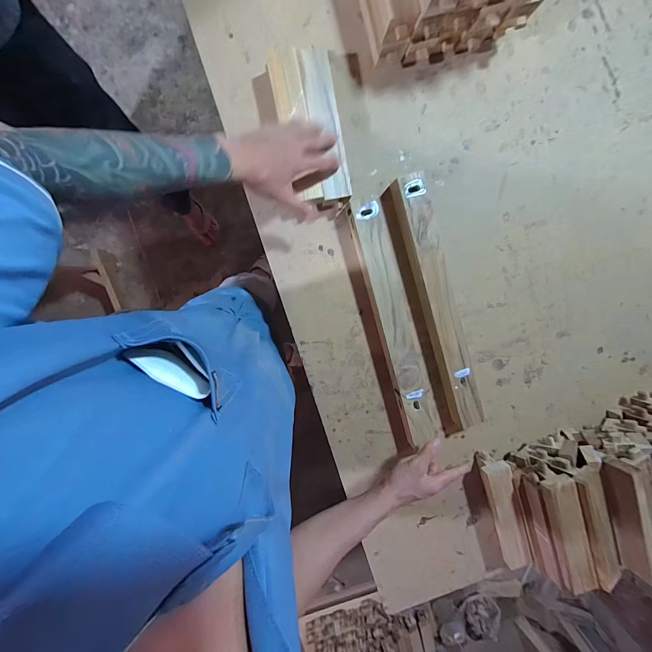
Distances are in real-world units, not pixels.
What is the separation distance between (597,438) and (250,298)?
69.7 cm

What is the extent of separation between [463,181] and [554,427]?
524 millimetres

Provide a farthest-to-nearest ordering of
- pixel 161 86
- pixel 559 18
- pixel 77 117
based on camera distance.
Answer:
pixel 161 86 > pixel 77 117 > pixel 559 18

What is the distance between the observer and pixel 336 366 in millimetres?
588

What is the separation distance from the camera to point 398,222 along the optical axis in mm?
560

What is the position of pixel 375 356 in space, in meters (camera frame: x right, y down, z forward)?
(0.093, 0.058, 0.593)

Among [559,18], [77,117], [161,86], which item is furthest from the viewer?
[161,86]

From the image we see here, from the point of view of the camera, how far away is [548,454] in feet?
1.91

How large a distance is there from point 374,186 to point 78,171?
1.388 ft

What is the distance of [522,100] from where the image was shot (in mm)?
554

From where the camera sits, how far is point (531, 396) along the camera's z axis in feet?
2.10

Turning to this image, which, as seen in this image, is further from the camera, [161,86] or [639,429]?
[161,86]

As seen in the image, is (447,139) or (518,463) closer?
(447,139)

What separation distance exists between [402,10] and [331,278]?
0.38m

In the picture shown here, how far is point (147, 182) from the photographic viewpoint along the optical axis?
31.5 cm

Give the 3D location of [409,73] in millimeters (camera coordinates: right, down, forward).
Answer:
(139, -421, 529)

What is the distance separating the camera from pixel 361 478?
622 mm

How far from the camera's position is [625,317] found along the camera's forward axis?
635 mm

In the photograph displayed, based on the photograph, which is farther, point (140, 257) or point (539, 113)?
point (140, 257)

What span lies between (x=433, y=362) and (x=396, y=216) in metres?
0.28

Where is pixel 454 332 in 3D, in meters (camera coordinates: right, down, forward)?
(0.223, 0.012, 0.553)

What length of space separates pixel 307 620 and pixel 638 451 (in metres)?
1.64

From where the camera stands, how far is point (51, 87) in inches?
25.01
